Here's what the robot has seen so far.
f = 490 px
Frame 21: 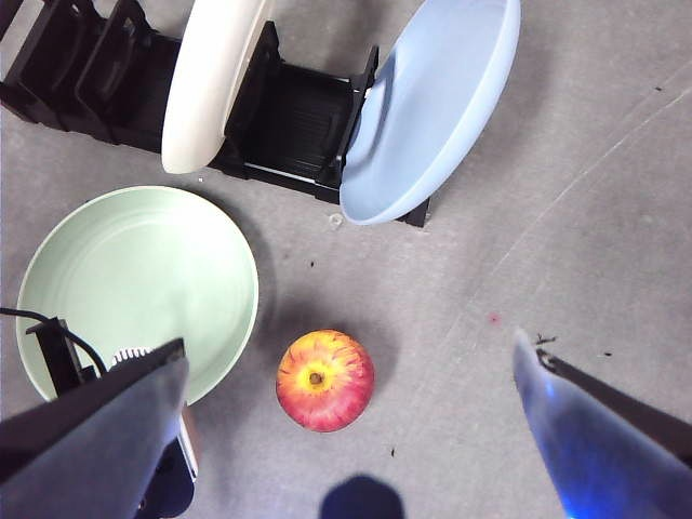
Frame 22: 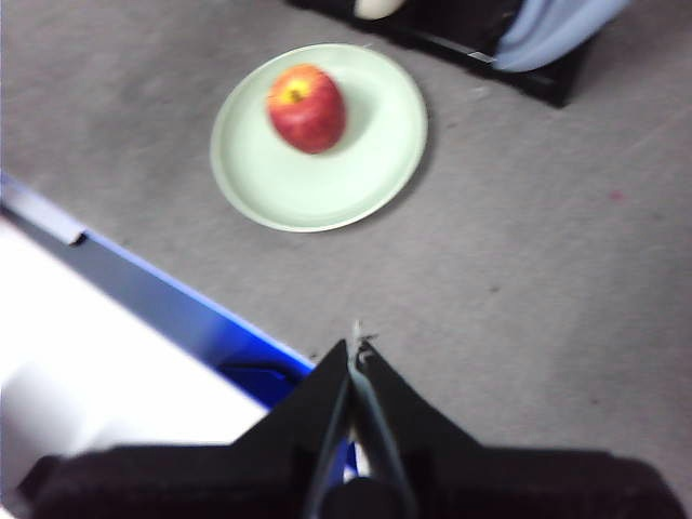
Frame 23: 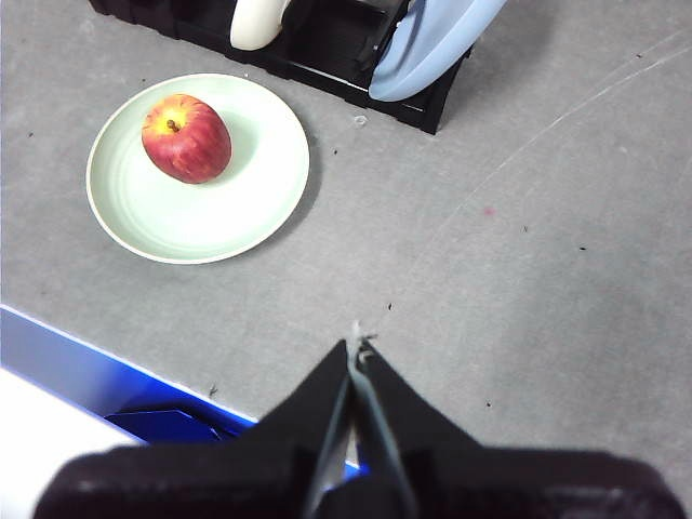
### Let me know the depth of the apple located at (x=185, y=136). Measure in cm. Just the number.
40.3

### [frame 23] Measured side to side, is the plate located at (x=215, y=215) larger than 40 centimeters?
No

